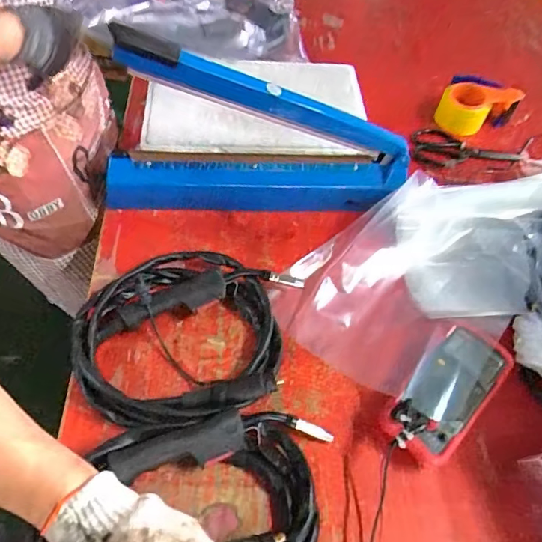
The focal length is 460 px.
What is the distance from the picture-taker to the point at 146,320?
26.36 inches

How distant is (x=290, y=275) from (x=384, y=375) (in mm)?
201

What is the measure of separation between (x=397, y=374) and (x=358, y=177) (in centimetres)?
33.9

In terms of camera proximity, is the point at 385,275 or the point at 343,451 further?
the point at 385,275

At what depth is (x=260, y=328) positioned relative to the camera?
0.68 metres

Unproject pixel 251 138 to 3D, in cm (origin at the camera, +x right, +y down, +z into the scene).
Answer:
(-3.6, -23.8, 82.2)

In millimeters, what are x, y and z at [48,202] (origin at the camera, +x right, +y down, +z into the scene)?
(-352, -108, 724)

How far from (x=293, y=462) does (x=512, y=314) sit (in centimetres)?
39.8

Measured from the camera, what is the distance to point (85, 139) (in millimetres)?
742

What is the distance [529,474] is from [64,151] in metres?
0.79

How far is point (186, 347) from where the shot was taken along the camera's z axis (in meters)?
0.65

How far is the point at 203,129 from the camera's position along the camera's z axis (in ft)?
2.72

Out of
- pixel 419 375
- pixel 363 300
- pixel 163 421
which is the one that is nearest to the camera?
pixel 163 421

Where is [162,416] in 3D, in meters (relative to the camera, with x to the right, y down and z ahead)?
(-0.136, 0.181, 0.571)

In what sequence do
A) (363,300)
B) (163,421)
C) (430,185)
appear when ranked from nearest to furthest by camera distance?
(163,421) < (363,300) < (430,185)

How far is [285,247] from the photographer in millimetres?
796

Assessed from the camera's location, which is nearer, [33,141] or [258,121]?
[33,141]

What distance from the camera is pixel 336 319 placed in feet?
2.29

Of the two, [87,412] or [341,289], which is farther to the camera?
[341,289]

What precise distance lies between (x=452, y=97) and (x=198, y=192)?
1.930 ft

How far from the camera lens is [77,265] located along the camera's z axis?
796mm

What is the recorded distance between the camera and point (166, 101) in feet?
2.61

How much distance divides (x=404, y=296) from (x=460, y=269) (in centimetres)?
11.6
